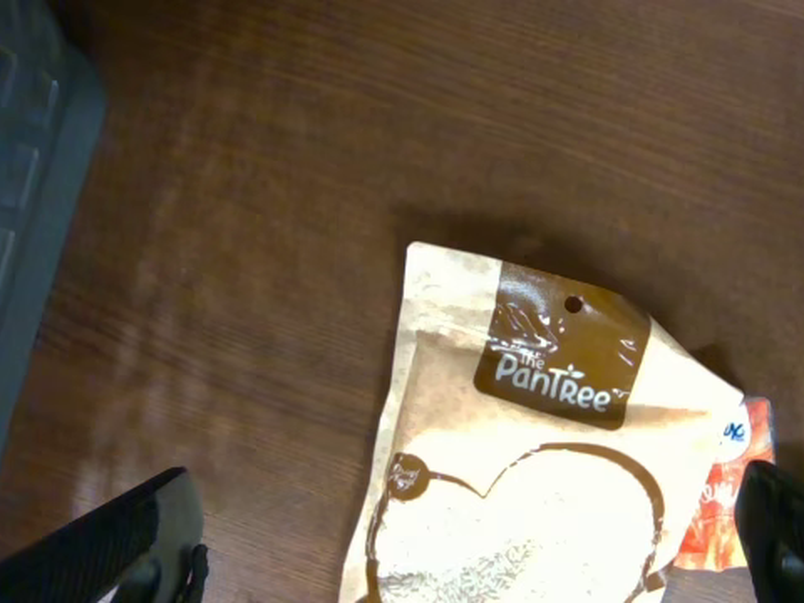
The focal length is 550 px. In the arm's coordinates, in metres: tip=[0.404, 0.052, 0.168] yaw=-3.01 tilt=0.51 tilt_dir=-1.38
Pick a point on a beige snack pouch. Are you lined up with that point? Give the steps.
Beige snack pouch: pixel (555, 412)
Where the gripper would land: (481, 394)
Offset right in the image ≈ 0.033 m
Offset up in the image ≈ -0.007 m
Image right, in the arm's axes = (cos(yaw), sin(yaw)) = (cos(-3.01), sin(-3.01)) = (-0.991, -0.131)
Image up, in the arm's axes = (-sin(yaw), cos(yaw)) = (0.131, -0.991)
Move = offset right × image right + offset up × image up = 0.033 × (-0.991, -0.131) + (-0.007) × (0.131, -0.991) = (-0.034, 0.003) m
Goal = tip + move = (0.404, 0.052) + (-0.034, 0.003) = (0.370, 0.055) m
Distance to move = √((-0.034)² + 0.003²) = 0.034 m
Lined up (within 0.02 m)? 0.034 ≥ 0.02, so no
